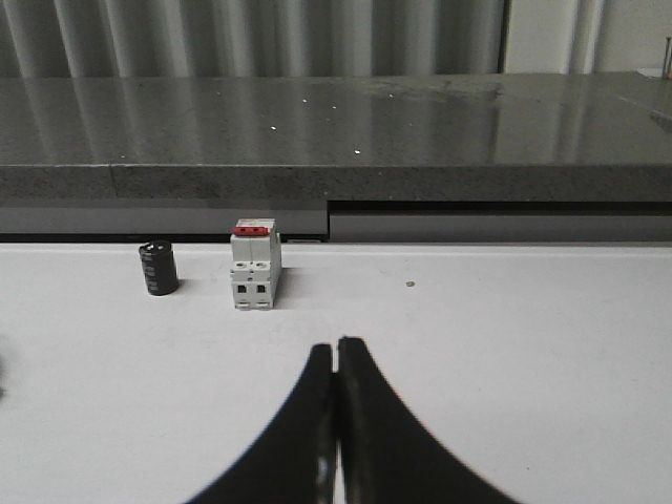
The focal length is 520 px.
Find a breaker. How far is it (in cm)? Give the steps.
Location: (254, 266)
Endpoints: (256, 218), (256, 309)
Span in the image = 309 - 218 = 91 px
Physical span ~ 8.4 cm
Depth = focal length * physical span / span in the image = 520 * 8.4 / 91 = 48.0 cm
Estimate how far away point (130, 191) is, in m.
0.56
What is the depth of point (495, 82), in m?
0.97
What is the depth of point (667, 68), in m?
1.01
